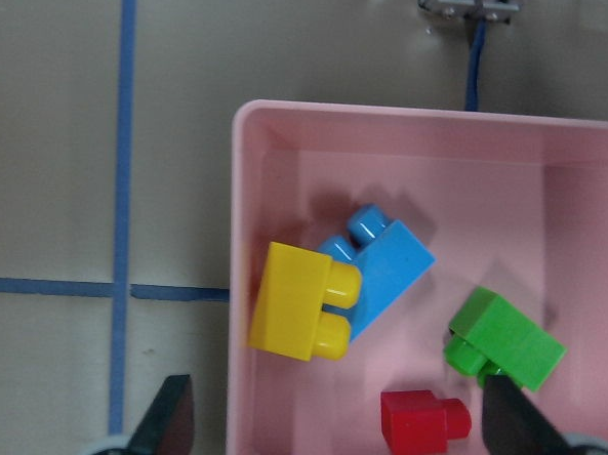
Aligning the TCP with the yellow block at (302,280) requires a shift to the left.
Lining my fingers up with the green block at (496,339) takes a sideways move of 11.3 cm to the right.
Distance from the fingertips to the red block at (418,421): 18.5 cm.
